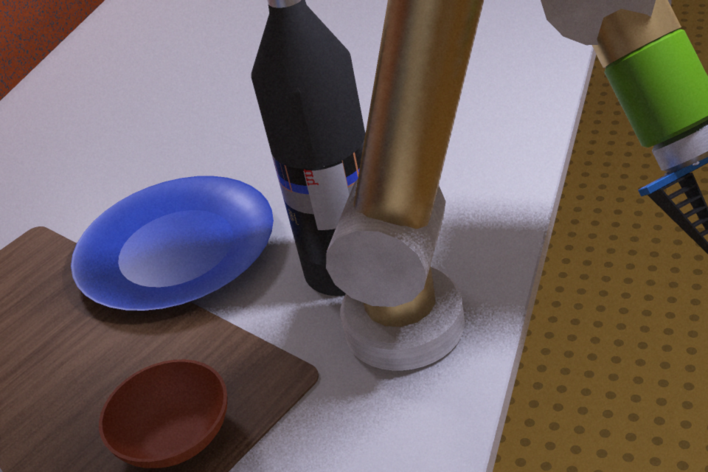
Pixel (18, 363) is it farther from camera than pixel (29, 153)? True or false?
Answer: false
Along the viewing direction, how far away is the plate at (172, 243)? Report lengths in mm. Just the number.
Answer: 1035
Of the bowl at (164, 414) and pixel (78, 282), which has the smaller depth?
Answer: bowl at (164, 414)
